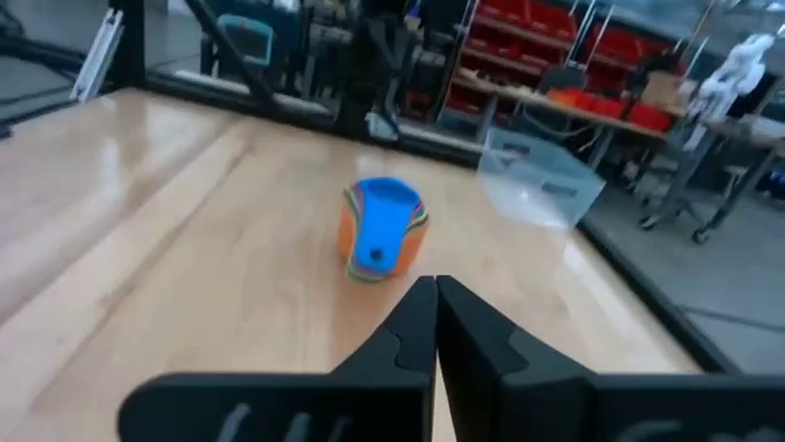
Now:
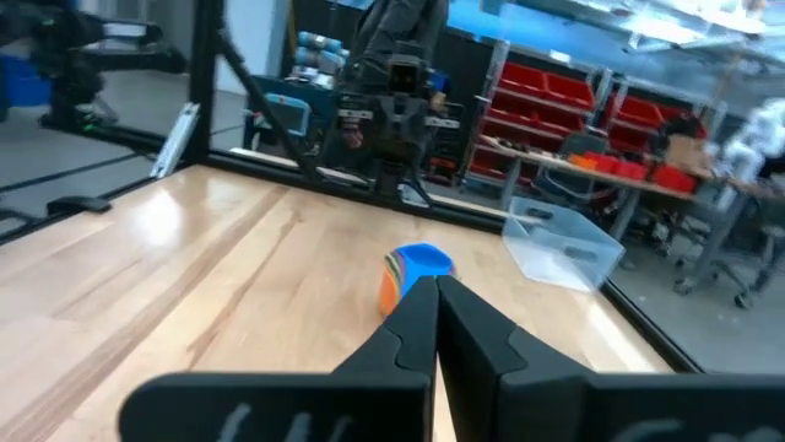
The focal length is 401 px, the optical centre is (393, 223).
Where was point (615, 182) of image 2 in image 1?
[591, 119]
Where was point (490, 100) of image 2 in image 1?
[469, 29]
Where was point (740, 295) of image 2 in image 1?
[698, 231]
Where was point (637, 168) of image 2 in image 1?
[614, 106]
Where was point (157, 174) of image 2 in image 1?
[77, 98]
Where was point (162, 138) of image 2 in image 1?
[84, 54]
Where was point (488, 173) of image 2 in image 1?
[465, 109]
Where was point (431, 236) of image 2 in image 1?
[399, 170]
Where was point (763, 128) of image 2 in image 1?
[740, 64]
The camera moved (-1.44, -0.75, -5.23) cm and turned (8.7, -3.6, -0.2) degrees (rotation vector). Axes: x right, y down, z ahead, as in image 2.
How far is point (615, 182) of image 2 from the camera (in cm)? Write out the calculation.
Match in image 1: (591, 119)
Lens distortion: small
Without the rotation = (591, 119) rotated by (-8.7, 3.6, 0.2) degrees = (618, 180)
Parallax in x = 618 - 615 = 3 px, too small to triangulate
Depth ≈ 302.1 cm
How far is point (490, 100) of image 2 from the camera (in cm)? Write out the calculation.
Match in image 1: (469, 29)
Lens distortion: small
Without the rotation = (469, 29) rotated by (-8.7, 3.6, 0.2) degrees = (491, 98)
Parallax in y = 98 - 100 = -2 px, too small to triangulate
Depth ≈ 372.4 cm
